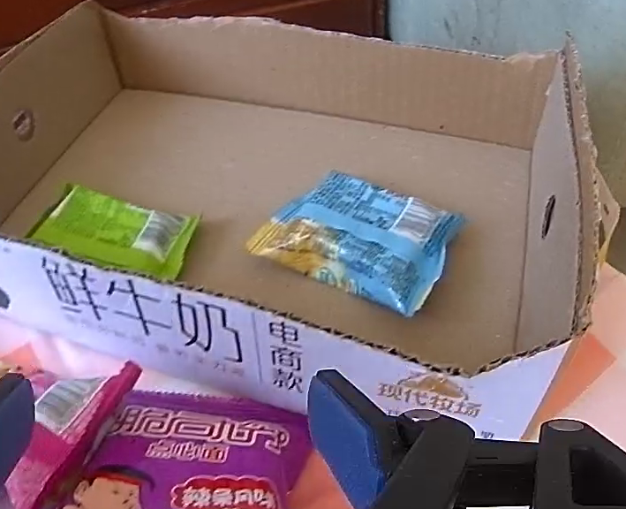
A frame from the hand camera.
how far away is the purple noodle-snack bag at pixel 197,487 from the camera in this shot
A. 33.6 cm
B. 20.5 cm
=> B.
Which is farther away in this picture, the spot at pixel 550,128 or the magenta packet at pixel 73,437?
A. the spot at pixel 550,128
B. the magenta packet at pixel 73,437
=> A.
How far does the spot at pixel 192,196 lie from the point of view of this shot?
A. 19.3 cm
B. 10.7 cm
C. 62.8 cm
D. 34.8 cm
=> D.
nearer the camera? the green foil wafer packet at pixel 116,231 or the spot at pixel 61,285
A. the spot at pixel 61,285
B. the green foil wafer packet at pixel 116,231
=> A.
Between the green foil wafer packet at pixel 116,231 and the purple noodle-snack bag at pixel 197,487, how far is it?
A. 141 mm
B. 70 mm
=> A.
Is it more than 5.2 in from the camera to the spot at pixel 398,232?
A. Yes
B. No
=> A.
